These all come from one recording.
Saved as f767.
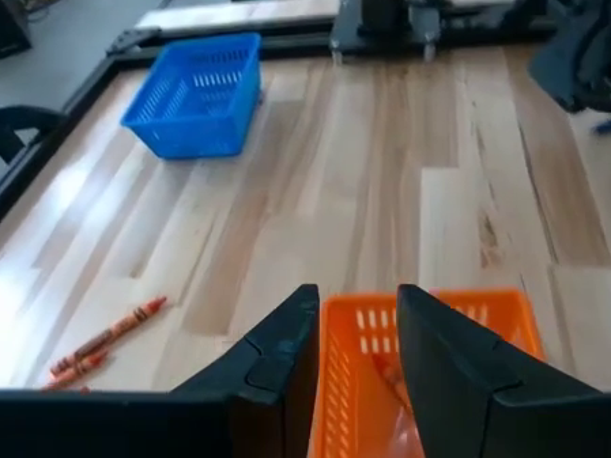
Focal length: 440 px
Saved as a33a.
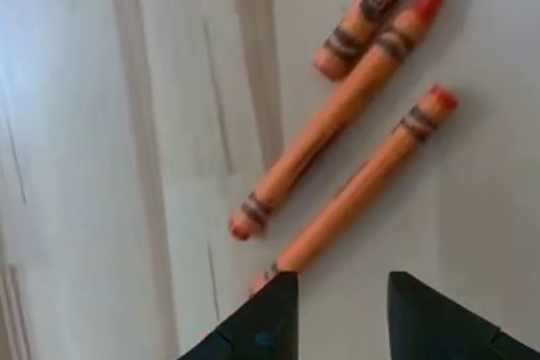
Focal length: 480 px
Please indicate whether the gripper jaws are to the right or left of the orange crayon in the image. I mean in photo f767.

right

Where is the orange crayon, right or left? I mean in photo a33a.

right

